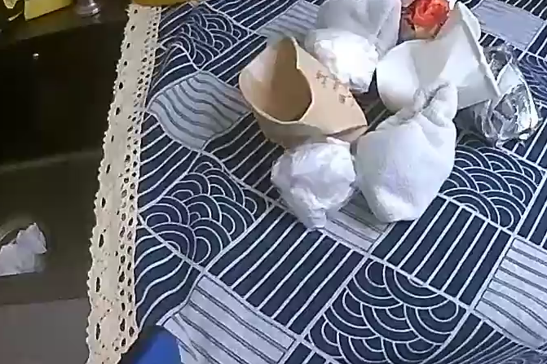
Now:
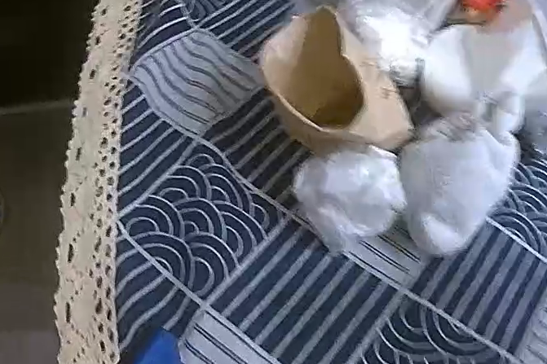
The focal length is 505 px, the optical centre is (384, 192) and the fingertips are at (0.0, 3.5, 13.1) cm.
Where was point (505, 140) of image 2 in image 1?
[440, 122]
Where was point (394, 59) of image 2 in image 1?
[350, 72]
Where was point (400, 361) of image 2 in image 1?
[364, 311]
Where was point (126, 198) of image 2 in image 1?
[145, 198]
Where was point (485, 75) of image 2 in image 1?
[428, 76]
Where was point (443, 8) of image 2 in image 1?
[393, 28]
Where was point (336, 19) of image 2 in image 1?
[293, 43]
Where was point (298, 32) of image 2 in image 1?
[269, 59]
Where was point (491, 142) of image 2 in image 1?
[427, 124]
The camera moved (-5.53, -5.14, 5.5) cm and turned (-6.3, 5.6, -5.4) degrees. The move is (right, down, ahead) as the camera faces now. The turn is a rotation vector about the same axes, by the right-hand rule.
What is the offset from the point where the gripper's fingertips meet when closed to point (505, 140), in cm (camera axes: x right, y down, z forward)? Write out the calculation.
In image 1: (440, 122)
Lens distortion: small
Without the rotation = (440, 122) rotated by (6.3, -5.6, 5.4) degrees = (400, 68)
Shift in x = 400 - 505 = -105 px
Pixels from centre = 400 - 384 = 16 px
Depth = (focal length * move right - pixels from centre * move ahead) / shift = (505 * (-5.53) - 16 * 5.5) / (-105) = (-2792.65 - 88) / (-105) = -2880.65 / (-105) = 27.4 cm
Right of the camera ~ 6.7 cm
Down from the camera ~ -2.9 cm
Offset = (right, down, depth) - fingertips = (6.7, -2.9, 27.4) - (0.0, 3.5, 13.1) = (6.7, -6.4, 14.3) cm
Would the fingertips close on that exact spot? no
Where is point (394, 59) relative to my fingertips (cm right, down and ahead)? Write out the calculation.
In image 1: (350, 72)
Lens distortion: small
Without the rotation = (350, 72) rotated by (6.3, -5.6, 5.4) degrees = (313, 5)
Shift in x = 313 - 394 = -81 px
Pixels from centre = 313 - 384 = -71 px
Depth = (focal length * move right - pixels from centre * move ahead) / shift = (505 * (-5.53) - (-71) * 5.5) / (-81) = (-2792.65 - (-390.5)) / (-81) = -2402.15 / (-81) = 29.7 cm
Right of the camera ~ 0.6 cm
Down from the camera ~ -8.0 cm
Offset = (right, down, depth) - fingertips = (0.6, -8.0, 29.7) - (0.0, 3.5, 13.1) = (0.6, -11.5, 16.6) cm
Would the fingertips close on that exact spot? no
